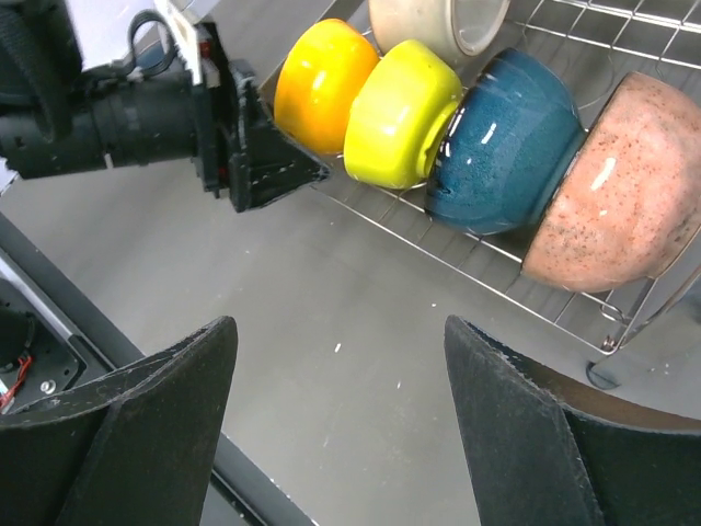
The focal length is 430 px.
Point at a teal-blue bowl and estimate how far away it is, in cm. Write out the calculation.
Position in the image: (504, 141)
Opposite edges: (462, 230), (549, 71)
Apparent size = sqrt((549 - 462)^2 + (230 - 71)^2) = 181 px
True size ≈ 10.5 cm
Depth = focal length * true size / apparent size = 430 * 10.5 / 181 = 24.9 cm
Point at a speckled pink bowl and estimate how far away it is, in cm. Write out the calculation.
Position in the image: (612, 187)
Opposite edges: (583, 292), (688, 97)
Apparent size = sqrt((688 - 583)^2 + (292 - 97)^2) = 221 px
True size ≈ 10.9 cm
Depth = focal length * true size / apparent size = 430 * 10.9 / 221 = 21.2 cm
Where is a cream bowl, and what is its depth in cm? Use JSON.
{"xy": [438, 22], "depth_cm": 31.1}
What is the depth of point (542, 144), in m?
0.24
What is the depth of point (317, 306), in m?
0.39
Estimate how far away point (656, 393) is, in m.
0.29
